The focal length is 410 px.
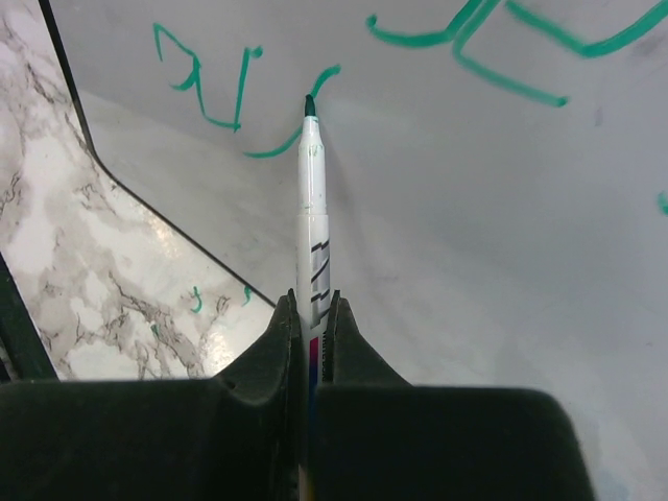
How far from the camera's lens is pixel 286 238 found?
0.680 feet

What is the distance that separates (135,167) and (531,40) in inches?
9.08

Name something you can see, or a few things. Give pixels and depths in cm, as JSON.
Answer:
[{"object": "white marker", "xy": [314, 209], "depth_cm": 12.0}, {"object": "board", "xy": [470, 262], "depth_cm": 14.3}]

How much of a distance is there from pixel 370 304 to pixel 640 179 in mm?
140

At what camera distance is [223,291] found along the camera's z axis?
0.955 ft

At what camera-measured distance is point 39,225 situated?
0.913 ft

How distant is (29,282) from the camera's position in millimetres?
279

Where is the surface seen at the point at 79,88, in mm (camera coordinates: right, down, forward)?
(-131, -84, 206)

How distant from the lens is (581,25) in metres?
0.07

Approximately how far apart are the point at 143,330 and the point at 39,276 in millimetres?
80

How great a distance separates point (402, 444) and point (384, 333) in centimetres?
20.1

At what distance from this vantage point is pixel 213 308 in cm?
29.0

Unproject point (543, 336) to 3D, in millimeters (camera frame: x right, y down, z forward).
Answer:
(77, 31, 151)

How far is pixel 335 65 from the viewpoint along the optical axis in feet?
0.36

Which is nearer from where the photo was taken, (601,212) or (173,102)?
(601,212)

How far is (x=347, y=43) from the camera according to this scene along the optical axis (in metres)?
0.10

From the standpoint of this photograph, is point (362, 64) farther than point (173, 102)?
No

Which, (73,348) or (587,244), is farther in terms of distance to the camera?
(73,348)
